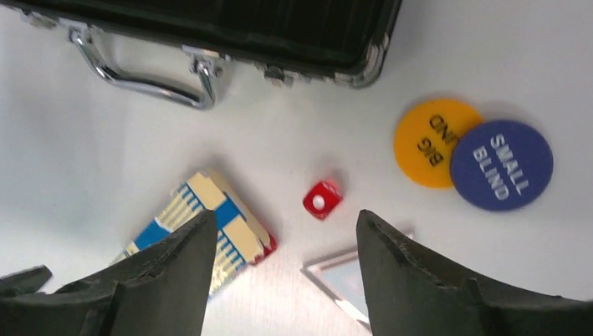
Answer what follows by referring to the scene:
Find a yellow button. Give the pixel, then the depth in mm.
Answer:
(427, 141), 196 mm

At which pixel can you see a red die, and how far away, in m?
(322, 198), 0.207 m

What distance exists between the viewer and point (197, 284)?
114mm

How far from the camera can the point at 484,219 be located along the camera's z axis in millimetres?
192

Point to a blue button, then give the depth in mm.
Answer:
[502,165], 181 mm

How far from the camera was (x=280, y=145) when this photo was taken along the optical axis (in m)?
0.228

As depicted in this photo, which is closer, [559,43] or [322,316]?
[559,43]

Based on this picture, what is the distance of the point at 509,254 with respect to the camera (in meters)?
0.189

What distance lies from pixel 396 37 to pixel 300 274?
152 mm

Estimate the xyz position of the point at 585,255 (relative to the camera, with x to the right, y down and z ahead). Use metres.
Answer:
(0.143, 0.043, 0.178)

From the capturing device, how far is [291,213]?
22.8 cm

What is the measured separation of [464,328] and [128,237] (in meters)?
0.267

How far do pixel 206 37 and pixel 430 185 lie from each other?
14.9cm

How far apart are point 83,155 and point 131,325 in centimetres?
26.2

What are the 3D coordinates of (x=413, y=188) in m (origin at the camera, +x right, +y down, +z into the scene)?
(0.066, 0.012, 0.203)

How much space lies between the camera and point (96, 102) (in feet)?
0.910

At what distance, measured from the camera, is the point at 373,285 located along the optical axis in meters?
0.119

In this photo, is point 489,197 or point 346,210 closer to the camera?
point 489,197

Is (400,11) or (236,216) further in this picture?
(236,216)

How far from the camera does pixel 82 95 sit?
0.926 ft
